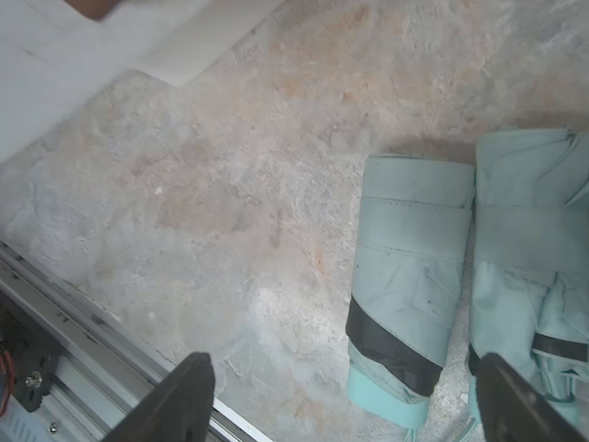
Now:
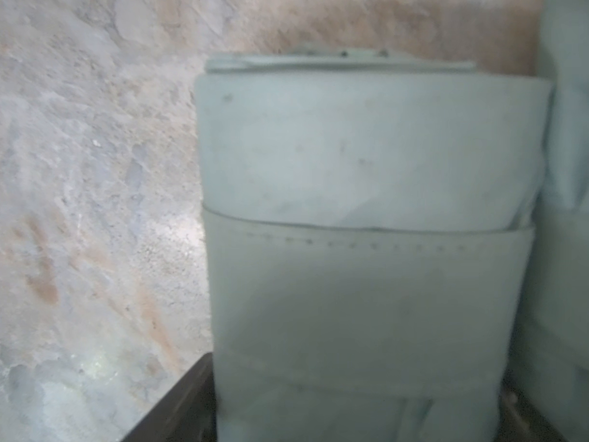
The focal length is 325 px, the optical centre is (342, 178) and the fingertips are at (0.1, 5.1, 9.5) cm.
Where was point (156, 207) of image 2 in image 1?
[331, 208]
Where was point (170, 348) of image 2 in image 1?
[324, 274]
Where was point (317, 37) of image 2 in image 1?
[403, 149]
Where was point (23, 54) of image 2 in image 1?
[294, 148]
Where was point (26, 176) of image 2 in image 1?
[282, 193]
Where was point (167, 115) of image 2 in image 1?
[342, 173]
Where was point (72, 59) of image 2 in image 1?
[311, 151]
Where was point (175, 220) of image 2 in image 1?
[337, 214]
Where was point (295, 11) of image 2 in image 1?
[395, 140]
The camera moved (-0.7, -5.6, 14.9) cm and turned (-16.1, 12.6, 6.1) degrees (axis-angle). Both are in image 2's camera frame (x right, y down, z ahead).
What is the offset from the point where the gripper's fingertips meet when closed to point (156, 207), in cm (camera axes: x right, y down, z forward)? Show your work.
In image 1: (331, 208)
Lens distortion: small
Corrected for the turn = (331, 208) rotated by (16.1, -12.6, -6.1) degrees = (255, 120)
Shift in x = 255 - 156 = 99 px
Pixels from centre = 255 - 342 = -87 px
Depth = (focal length × move right - pixels from centre × move ahead) / shift = (325 × (-0.7) - (-87) × 14.9) / 99 = (-227.5 - (-1296.3)) / 99 = 1068.8 / 99 = 10.8 cm
Right of the camera = (x - centre x) × depth / focal length = (156 - 342) × 10.8 / 325 = -6.2 cm
Down from the camera = (y - centre y) × depth / focal length = (207 - 178) × 10.8 / 325 = 1.0 cm
Offset = (right, down, depth) - fingertips = (-6.2, 1.0, 10.8) - (0.1, 5.1, 9.5) = (-6.3, -4.1, 1.3) cm
Between the fingers? no
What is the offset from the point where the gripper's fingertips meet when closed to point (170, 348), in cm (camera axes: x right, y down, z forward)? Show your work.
In image 1: (324, 274)
Lens distortion: small
Corrected for the turn = (324, 274) rotated by (16.1, -12.6, -6.1) degrees = (258, 187)
Shift in y = 187 - 348 = -161 px
Pixels from centre = 187 - 178 = 9 px
Depth = (focal length × move down - pixels from centre × move ahead) / shift = (325 × (-5.6) - 9 × 14.9) / (-161) = (-1820 - 134.1) / (-161) = -1954.1 / (-161) = 12.1 cm
Right of the camera ≈ -6.4 cm
Down from the camera ≈ 5.9 cm
Offset = (right, down, depth) - fingertips = (-6.4, 5.9, 12.1) - (0.1, 5.1, 9.5) = (-6.5, 0.8, 2.6) cm
Between the fingers? no
